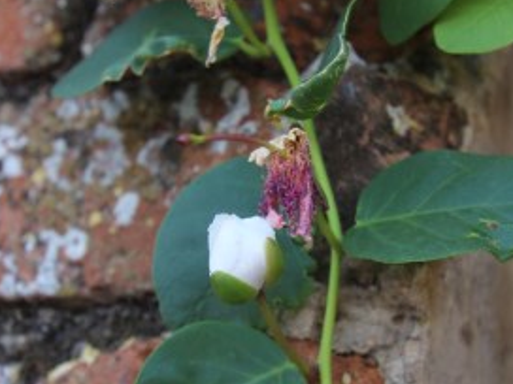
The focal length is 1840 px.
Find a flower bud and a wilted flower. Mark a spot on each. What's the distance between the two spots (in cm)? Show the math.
Flower bud: at (242, 256), depth: about 48.0 cm
Wilted flower: at (289, 183), depth: about 48.7 cm
Gap across the image: about 2.3 cm
Depth gap = 48.7 - 48.0 = 0.7 cm
Distance = sqrt(gap across the image^2 + depth gap^2) = sqrt(2.3^2 + 0.7^2) = 2.4 cm
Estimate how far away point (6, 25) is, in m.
0.60
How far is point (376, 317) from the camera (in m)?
0.54
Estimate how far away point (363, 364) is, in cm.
53.1
